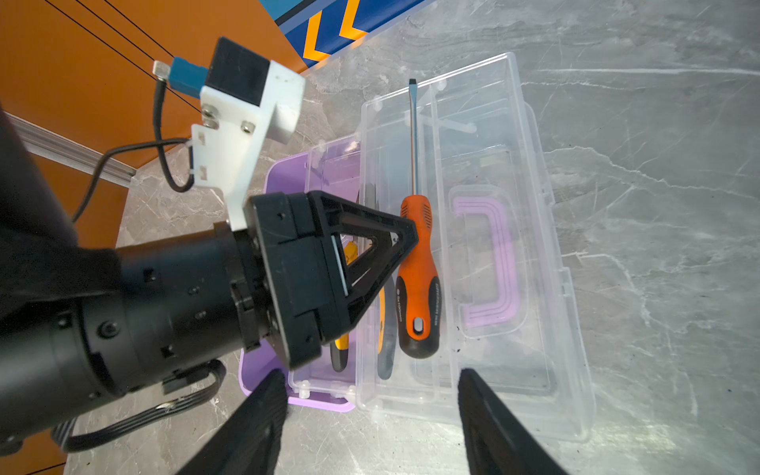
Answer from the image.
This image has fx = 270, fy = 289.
Question: If the purple carry handle at pixel x=492, y=312 slid straight toward the gripper, which way would it move across this image, left or right?
Answer: left

Question: If both were the same real size, which would look smaller in the photo: the purple carry handle at pixel x=492, y=312 or the orange screwdriver at pixel x=418, y=284?
Answer: the purple carry handle

Question: To get the orange screwdriver at pixel x=418, y=284 sharp after focusing on the purple carry handle at pixel x=492, y=312, would the focus have to move closer in?
Answer: yes

